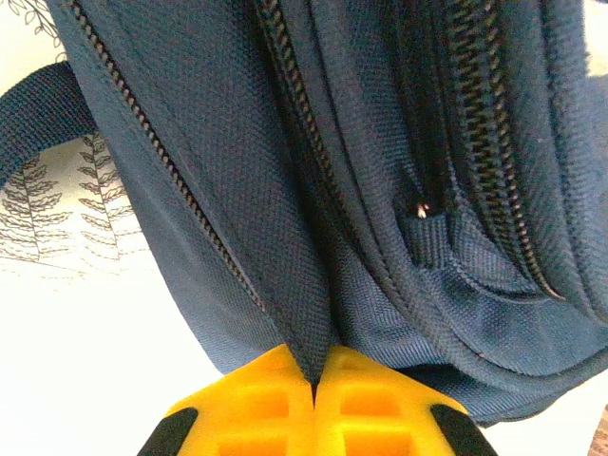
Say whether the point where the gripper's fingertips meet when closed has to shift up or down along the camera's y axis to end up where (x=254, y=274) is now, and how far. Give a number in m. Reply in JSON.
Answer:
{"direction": "up", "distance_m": 0.026}

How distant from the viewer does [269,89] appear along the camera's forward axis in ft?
0.21

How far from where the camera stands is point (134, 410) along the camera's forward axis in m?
0.14

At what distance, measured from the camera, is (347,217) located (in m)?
0.07

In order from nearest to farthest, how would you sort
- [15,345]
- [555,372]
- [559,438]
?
[555,372] < [15,345] < [559,438]

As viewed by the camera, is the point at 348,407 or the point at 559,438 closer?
the point at 348,407

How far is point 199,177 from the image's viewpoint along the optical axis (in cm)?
6.6

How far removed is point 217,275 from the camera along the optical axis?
9.0cm

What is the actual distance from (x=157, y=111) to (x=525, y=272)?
75 millimetres

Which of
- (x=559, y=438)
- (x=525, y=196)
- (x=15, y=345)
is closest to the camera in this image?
(x=525, y=196)

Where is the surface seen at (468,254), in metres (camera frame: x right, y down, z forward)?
(0.032, 0.005, 0.073)

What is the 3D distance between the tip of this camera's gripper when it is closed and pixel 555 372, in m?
0.06

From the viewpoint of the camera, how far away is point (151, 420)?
0.15 m

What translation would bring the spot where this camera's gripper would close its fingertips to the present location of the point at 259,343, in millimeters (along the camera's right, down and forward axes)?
(-15, -4, 6)

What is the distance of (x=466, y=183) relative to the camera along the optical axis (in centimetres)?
6.6

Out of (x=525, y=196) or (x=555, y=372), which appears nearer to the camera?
(x=525, y=196)

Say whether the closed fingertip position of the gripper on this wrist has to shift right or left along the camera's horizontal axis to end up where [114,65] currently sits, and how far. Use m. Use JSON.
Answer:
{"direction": "left", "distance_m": 0.034}

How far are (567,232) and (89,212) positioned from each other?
0.13m

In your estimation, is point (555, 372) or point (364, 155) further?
point (555, 372)

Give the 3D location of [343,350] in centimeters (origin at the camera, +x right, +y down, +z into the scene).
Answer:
(0.8, 2.8, 8.6)

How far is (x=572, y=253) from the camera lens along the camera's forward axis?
2.56 inches

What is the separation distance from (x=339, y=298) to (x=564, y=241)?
4.4cm

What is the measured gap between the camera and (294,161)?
0.233 ft

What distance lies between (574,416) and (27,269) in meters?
0.60

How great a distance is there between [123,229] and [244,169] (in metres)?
0.09

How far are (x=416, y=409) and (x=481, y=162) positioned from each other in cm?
4.3

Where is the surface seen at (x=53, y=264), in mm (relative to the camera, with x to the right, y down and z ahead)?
(-83, 12, 121)
